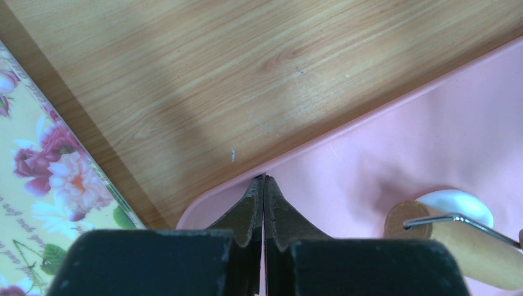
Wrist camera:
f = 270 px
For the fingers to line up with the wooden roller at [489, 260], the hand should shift 123 mm right.
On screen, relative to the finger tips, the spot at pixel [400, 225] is lower.
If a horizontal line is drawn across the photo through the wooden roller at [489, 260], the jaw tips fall above it.
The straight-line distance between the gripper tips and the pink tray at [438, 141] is 115 mm.
